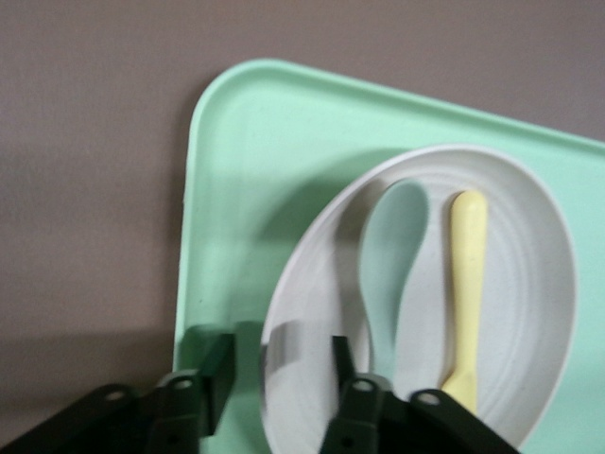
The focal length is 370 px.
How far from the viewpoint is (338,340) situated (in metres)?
0.15

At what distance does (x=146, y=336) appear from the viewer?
152 mm

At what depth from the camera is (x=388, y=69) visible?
0.590 feet

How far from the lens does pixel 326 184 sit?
0.557 feet

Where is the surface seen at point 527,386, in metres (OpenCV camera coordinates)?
(0.135, 0.095, 0.222)

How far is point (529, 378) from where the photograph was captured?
0.22 m

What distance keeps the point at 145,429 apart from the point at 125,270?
0.06 meters

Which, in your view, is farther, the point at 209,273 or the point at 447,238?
the point at 447,238

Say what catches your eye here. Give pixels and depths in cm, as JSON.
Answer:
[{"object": "tray", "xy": [247, 188], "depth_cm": 15.6}, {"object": "plate", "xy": [529, 313], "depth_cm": 22.1}, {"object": "spoon", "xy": [388, 275], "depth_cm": 16.3}]

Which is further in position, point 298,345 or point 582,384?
point 582,384

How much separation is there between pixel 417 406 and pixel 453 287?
0.11 metres

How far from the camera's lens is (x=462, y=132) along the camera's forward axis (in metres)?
0.20

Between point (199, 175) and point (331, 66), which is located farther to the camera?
point (331, 66)

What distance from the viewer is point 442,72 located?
0.19 m

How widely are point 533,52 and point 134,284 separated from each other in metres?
0.25

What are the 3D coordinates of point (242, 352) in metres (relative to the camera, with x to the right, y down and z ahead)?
(-0.028, 0.054, 0.164)

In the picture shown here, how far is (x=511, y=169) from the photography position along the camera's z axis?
0.610ft
